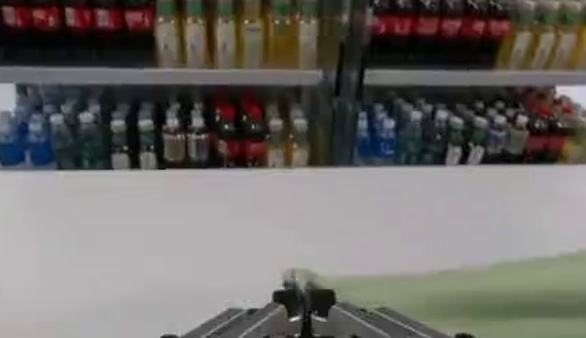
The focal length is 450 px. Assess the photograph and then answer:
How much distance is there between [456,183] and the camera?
21.53 inches

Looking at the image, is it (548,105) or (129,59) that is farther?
(548,105)

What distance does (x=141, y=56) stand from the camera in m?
1.148

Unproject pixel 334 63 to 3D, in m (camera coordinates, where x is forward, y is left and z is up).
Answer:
(1.139, -0.102, 0.264)

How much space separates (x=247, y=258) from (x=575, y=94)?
2.070 m

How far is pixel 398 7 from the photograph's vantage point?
1215 mm

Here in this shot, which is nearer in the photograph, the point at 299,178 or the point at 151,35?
the point at 299,178

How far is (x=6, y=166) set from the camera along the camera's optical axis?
3.822 ft

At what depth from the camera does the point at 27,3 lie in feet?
3.398

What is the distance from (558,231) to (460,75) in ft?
2.937

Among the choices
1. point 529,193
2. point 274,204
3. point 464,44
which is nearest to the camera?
point 274,204

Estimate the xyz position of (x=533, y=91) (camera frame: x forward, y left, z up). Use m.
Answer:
(1.558, -0.816, 0.261)

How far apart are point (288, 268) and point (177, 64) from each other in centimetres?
89.7

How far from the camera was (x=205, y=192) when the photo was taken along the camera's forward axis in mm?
486

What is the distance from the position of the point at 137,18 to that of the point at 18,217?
80.2cm

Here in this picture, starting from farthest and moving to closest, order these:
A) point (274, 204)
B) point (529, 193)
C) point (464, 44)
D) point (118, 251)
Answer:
point (464, 44), point (529, 193), point (274, 204), point (118, 251)

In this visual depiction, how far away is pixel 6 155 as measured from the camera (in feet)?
3.758

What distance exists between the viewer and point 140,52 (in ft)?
3.777

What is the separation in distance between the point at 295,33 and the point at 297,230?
857mm

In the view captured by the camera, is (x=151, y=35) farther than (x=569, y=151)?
No

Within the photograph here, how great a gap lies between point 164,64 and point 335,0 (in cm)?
45.7

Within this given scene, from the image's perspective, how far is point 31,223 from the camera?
16.20 inches

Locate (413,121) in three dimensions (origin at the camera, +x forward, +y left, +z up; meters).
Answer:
(1.337, -0.351, 0.138)
